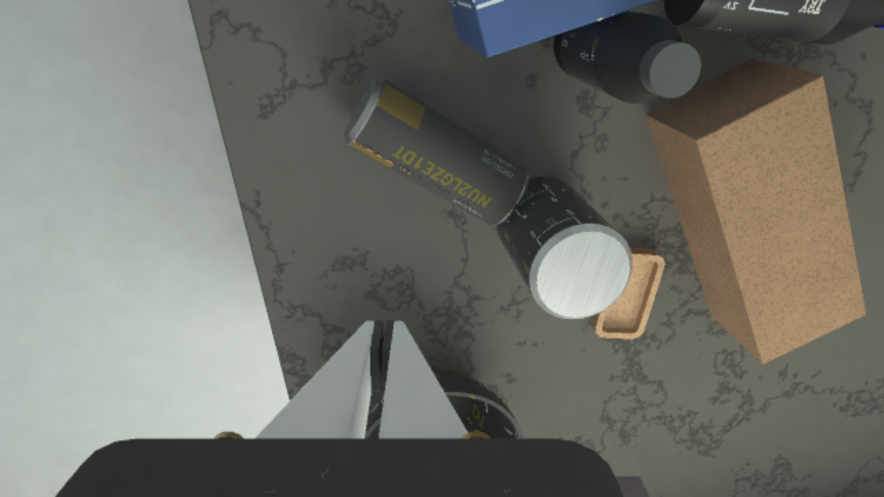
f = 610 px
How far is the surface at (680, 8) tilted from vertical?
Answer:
Approximately 0°
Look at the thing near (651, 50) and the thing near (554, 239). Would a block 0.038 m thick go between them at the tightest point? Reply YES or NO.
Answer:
YES
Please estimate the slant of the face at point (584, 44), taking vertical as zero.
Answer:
Approximately 0°
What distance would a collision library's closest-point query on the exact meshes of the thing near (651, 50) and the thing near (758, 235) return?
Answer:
Approximately 0.051 m
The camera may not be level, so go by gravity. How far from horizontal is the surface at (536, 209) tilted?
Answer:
Approximately 90°
